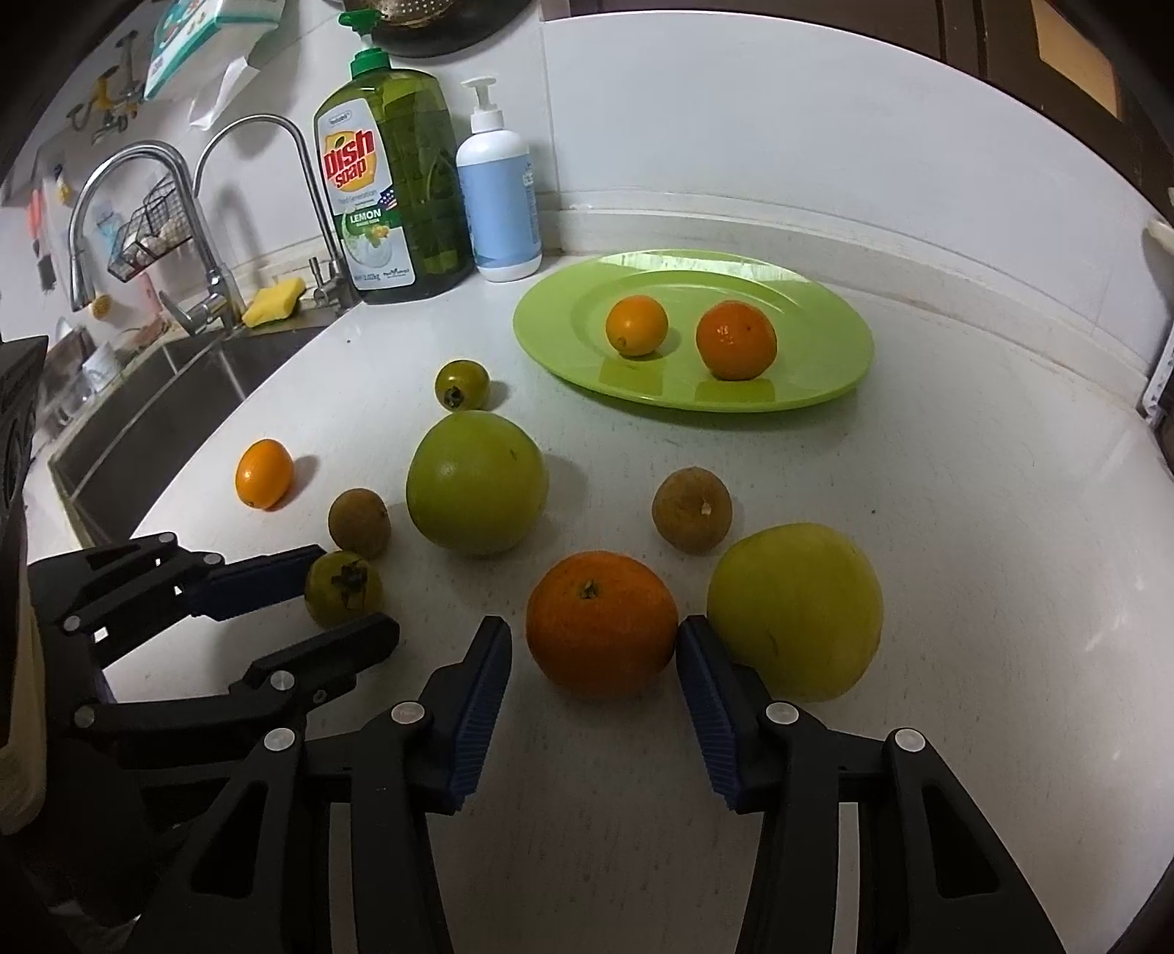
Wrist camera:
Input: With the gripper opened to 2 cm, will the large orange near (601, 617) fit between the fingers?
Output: nope
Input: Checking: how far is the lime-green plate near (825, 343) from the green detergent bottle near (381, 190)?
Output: About 34.3 cm, straight-line.
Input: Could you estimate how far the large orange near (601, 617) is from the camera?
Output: Close to 10.6 cm.
